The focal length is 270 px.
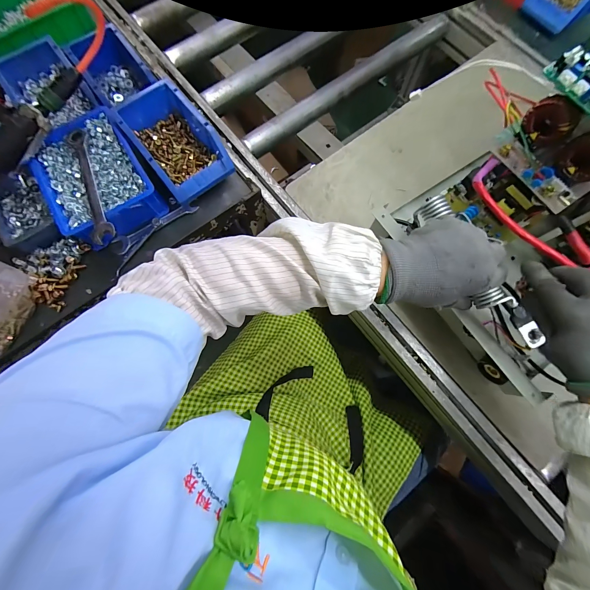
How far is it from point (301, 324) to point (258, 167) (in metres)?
0.318

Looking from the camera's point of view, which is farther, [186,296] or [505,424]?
[505,424]

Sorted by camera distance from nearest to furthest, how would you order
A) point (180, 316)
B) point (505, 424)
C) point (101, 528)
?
point (101, 528) < point (180, 316) < point (505, 424)

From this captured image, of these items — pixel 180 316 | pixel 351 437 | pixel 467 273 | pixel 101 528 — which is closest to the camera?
pixel 101 528

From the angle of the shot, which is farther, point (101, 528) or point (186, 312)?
point (186, 312)

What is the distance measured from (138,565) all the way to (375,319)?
1.256 ft

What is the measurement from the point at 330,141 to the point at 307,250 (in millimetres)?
671

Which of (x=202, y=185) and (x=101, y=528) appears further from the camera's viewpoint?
(x=202, y=185)

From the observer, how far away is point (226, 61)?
2.837 ft

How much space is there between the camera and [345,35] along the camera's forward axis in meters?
1.107

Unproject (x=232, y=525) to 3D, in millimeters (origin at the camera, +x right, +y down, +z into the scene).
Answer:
(-37, 134, 157)

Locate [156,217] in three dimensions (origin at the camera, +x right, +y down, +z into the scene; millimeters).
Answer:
(-233, -131, 454)

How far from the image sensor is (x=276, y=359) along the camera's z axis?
52.3 cm

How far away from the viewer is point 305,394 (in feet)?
1.757

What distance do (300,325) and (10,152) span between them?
56.2cm

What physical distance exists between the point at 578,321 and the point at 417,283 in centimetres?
17.3

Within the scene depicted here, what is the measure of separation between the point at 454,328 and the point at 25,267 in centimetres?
67.8

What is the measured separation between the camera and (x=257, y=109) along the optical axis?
98.8 cm

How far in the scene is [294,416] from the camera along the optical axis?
427 millimetres

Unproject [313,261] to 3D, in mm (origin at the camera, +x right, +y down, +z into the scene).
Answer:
(17, -30, 242)

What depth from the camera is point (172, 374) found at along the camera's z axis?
0.668 ft

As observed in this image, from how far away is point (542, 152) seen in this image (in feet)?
1.096

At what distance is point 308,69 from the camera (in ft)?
3.605
